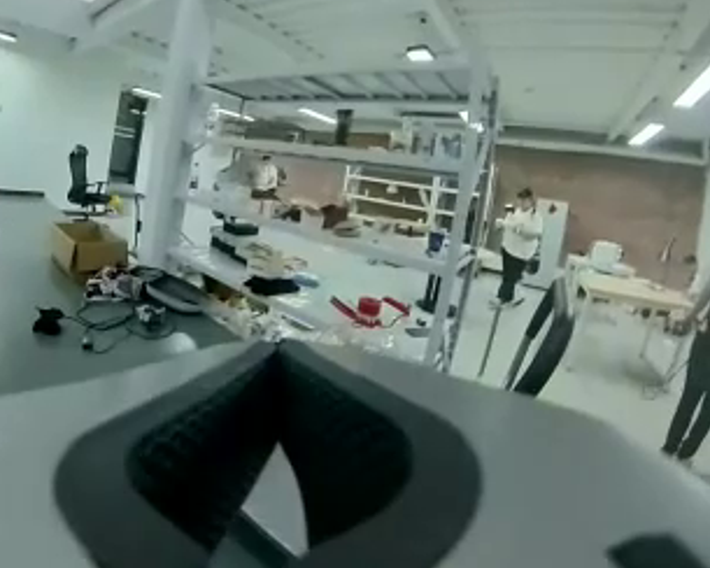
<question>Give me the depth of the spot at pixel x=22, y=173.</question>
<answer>370.3cm</answer>
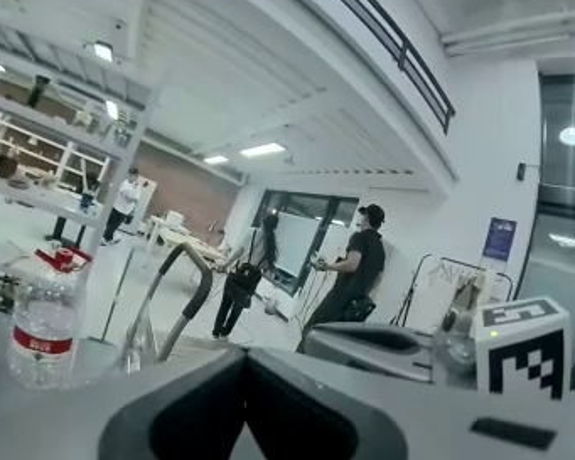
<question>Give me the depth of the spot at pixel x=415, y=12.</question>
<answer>286.3cm</answer>
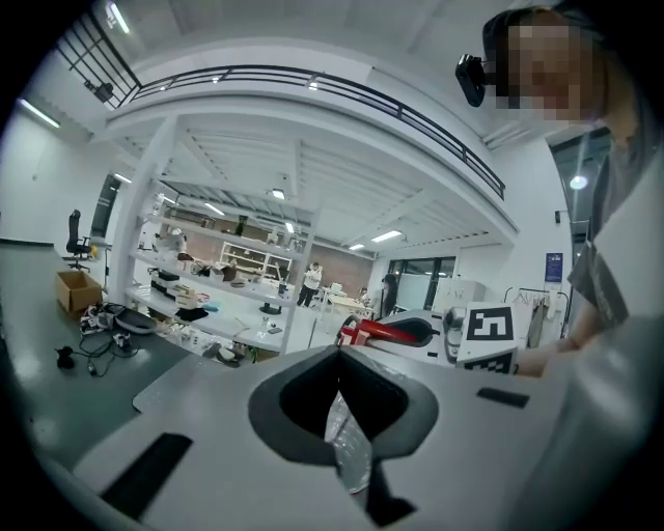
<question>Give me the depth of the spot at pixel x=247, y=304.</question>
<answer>374.8cm</answer>
